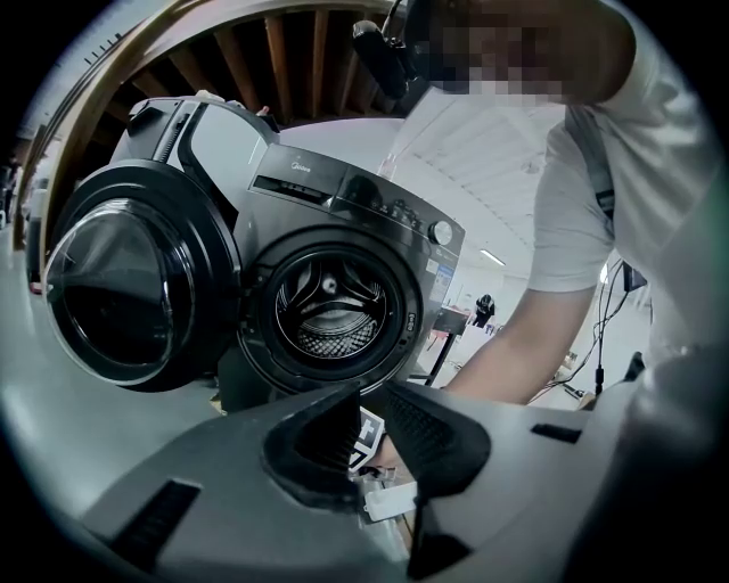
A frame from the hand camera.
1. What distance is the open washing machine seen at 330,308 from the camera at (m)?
approximately 0.857 m
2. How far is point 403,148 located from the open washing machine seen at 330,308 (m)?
approximately 2.373 m
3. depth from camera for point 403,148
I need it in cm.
approximately 189.2 cm
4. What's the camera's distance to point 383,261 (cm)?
approximately 42.1 cm
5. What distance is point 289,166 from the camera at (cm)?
approximately 31.9 cm
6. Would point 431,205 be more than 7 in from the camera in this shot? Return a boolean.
true
